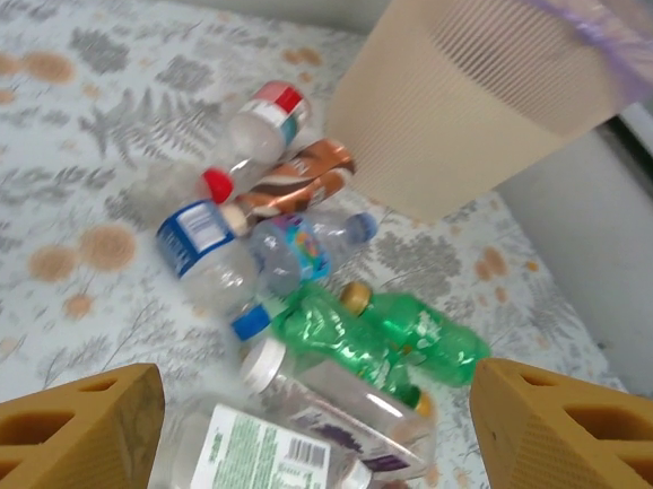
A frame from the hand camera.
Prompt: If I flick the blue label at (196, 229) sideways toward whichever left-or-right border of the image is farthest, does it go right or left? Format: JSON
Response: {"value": "right"}

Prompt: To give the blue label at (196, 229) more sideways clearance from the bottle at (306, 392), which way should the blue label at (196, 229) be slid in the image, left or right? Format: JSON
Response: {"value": "left"}

